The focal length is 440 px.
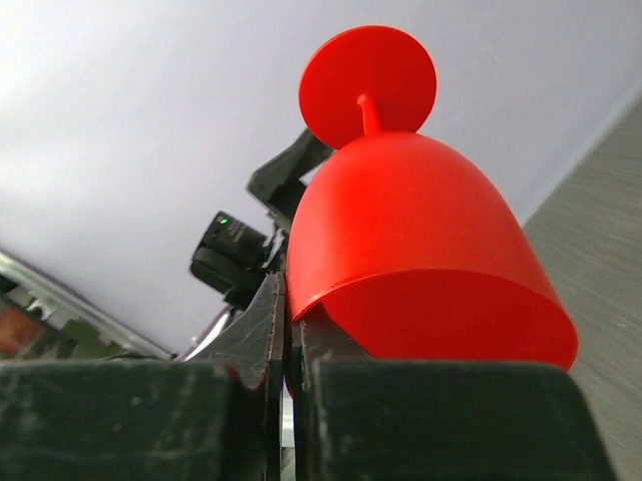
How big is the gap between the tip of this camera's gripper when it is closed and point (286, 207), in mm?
188

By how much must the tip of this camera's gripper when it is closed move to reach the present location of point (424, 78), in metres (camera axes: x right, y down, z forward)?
(0.055, -0.086, 0.036)

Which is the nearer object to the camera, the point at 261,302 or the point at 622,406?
the point at 261,302

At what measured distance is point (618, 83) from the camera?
77.6 cm

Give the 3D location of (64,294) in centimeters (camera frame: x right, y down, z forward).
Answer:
(-45.9, 9.6, 74.8)

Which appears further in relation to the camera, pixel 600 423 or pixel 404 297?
pixel 600 423

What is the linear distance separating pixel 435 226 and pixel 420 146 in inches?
1.56

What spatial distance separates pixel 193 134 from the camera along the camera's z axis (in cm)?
71.5

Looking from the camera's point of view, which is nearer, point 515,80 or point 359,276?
point 359,276

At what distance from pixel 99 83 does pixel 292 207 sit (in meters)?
0.53

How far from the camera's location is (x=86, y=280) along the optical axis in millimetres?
763

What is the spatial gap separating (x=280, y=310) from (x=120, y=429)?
3.25 inches

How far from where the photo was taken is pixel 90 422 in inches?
1.21

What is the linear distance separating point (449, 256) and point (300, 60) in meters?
0.67

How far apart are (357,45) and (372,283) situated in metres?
0.12

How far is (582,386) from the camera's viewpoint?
480 millimetres

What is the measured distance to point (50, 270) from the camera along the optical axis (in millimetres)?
751

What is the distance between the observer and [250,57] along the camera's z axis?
2.272ft

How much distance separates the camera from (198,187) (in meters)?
0.74

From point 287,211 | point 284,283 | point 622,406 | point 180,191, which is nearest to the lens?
point 284,283

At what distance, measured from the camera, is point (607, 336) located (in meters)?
0.49

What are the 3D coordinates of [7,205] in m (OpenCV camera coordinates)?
(-0.539, -0.060, 0.713)

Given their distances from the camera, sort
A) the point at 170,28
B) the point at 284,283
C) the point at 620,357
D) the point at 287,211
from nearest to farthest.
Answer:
the point at 284,283 → the point at 287,211 → the point at 620,357 → the point at 170,28

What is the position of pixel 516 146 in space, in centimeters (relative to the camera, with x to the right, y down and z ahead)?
(34.6, -16.7, 78.7)

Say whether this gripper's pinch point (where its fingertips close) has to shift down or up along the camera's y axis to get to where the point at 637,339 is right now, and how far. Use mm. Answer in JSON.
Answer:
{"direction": "down", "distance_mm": 85}

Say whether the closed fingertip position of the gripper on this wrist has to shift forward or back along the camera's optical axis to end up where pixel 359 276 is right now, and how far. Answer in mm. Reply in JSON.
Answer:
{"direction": "back", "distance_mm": 48}

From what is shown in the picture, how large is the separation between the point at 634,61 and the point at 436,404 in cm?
96.1
